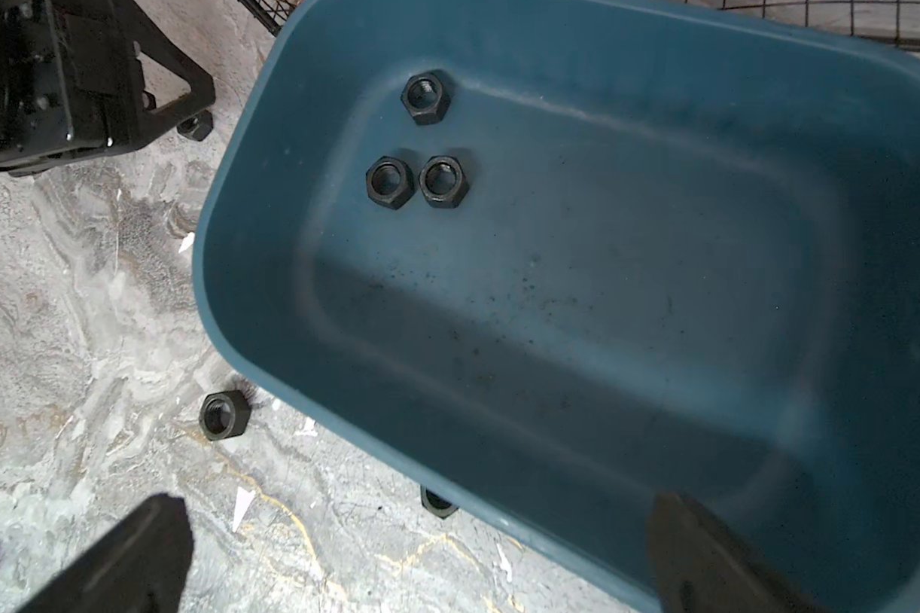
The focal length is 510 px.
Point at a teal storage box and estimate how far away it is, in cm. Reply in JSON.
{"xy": [629, 271], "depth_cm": 21.6}
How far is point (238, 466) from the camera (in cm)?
24.9
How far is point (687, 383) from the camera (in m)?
0.201
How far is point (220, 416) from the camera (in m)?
0.254
